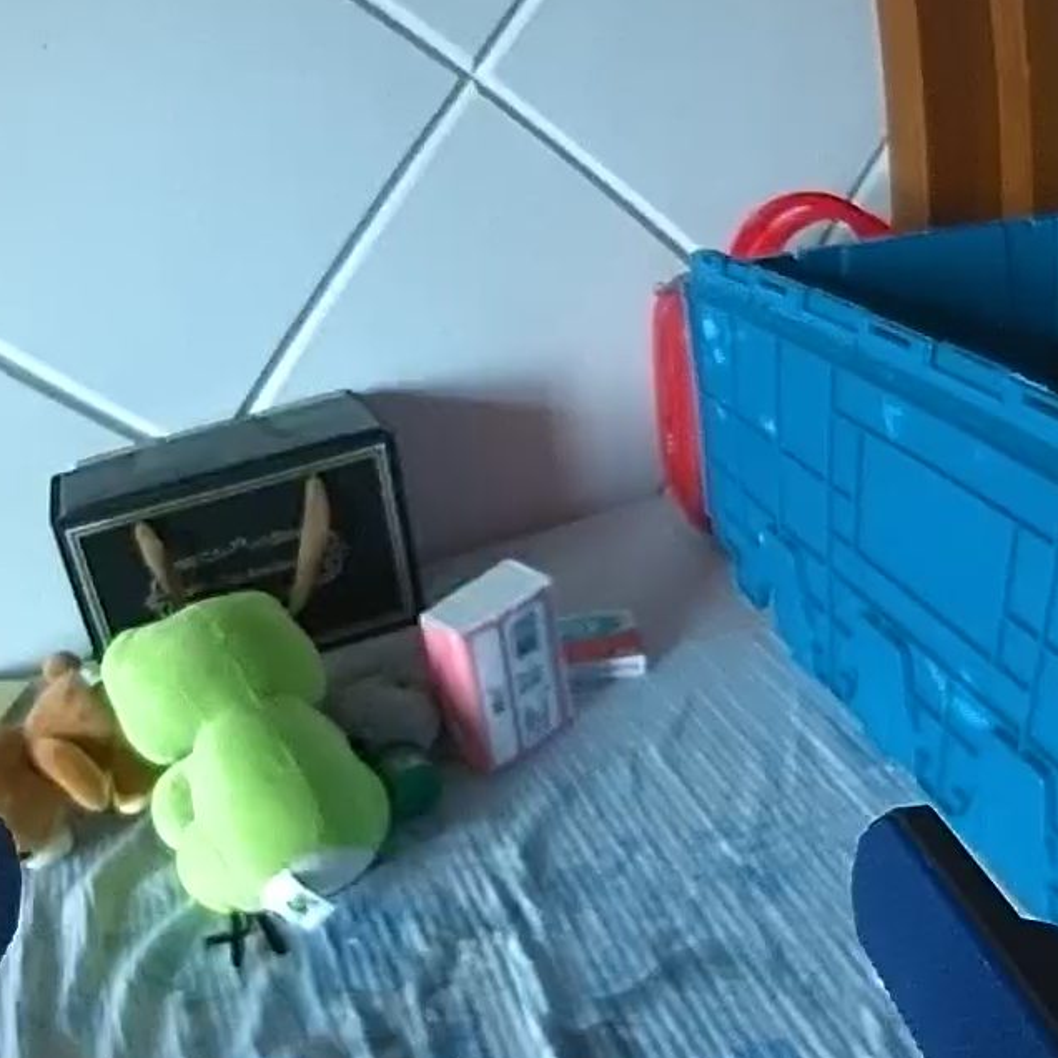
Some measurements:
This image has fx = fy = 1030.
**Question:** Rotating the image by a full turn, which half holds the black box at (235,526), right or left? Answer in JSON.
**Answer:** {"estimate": "left"}

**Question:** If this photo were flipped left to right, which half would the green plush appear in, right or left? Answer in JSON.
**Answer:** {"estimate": "right"}

